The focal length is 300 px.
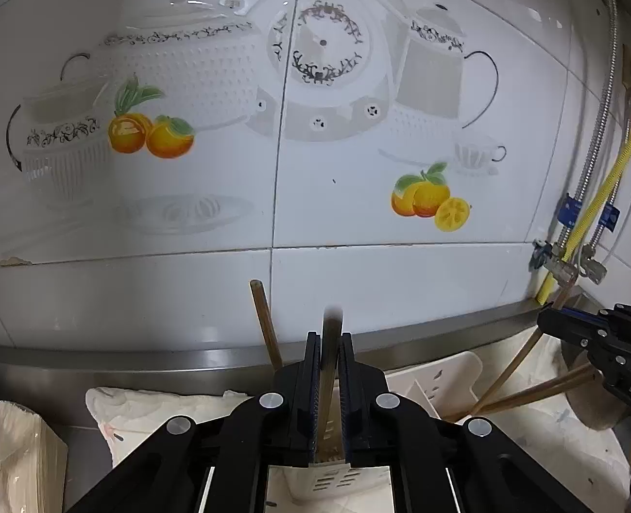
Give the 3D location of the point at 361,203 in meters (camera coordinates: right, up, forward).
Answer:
(0.037, 0.044, 0.243)

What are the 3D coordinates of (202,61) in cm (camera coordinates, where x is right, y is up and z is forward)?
(-7.6, 12.8, 15.6)

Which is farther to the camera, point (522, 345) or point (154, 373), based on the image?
point (522, 345)

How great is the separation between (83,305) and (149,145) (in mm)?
164

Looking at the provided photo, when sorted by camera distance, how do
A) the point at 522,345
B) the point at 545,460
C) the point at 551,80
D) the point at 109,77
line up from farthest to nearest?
the point at 522,345 > the point at 545,460 > the point at 551,80 > the point at 109,77

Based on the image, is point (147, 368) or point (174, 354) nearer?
point (147, 368)

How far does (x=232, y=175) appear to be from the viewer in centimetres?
20.3

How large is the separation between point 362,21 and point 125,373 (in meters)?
0.361

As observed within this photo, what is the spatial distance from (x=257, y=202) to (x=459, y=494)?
21.1cm

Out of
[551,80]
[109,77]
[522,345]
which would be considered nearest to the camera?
[109,77]

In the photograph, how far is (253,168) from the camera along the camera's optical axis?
20.5 cm

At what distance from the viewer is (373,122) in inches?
8.25

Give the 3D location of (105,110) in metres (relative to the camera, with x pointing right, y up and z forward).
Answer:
(-0.145, 0.101, 0.150)

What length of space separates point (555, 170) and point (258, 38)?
374 millimetres

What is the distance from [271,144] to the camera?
0.655 feet

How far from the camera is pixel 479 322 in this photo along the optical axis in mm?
352

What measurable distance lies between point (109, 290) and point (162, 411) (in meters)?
0.124

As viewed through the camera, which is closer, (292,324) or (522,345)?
(292,324)

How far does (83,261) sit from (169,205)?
9.8 cm

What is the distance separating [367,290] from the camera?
29.5 cm

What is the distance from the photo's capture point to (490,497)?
0.126ft

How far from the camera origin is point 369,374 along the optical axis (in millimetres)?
93

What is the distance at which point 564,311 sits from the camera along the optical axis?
14.3 centimetres
